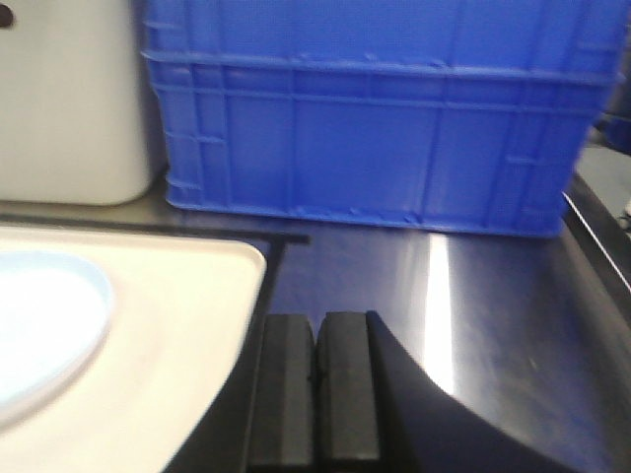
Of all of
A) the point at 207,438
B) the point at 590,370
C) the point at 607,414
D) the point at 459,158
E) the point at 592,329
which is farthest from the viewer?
the point at 459,158

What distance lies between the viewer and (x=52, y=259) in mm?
417

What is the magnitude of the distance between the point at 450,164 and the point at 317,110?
13.5 cm

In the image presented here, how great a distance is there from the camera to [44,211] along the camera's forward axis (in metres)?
0.520

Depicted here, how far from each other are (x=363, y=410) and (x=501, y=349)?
310 millimetres

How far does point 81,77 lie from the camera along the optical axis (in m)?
0.450

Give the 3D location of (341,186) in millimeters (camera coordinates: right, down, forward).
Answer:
(28, -35, 489)

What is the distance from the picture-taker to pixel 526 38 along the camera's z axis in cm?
40.3

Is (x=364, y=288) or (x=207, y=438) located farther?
(x=364, y=288)

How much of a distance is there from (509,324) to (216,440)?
356mm

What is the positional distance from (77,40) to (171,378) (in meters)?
0.306

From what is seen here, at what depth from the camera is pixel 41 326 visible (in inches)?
14.31

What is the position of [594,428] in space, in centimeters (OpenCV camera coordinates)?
(17.4, 12.8, 30.4)

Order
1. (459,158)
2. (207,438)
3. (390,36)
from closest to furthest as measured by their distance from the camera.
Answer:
1. (207,438)
2. (390,36)
3. (459,158)

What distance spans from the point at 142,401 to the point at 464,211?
33.6 centimetres

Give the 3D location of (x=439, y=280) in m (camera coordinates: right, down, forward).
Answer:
(0.110, 0.052, 0.430)

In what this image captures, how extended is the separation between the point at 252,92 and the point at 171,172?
12.9 cm

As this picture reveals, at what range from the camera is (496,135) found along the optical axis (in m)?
0.443

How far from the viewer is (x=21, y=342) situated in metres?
0.350

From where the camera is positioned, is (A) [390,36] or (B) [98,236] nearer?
(A) [390,36]

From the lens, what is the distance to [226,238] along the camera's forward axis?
0.481 metres

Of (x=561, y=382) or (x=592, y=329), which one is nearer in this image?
(x=561, y=382)

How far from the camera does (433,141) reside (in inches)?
17.86
